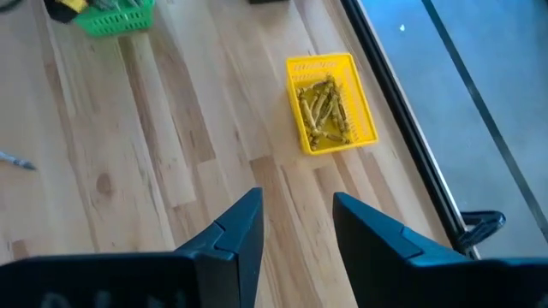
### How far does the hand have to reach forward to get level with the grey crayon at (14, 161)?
0.232 meters.

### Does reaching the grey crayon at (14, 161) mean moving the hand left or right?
Left.

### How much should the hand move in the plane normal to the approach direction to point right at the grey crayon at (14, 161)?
Left by 0.353 meters / down by 0.077 meters.

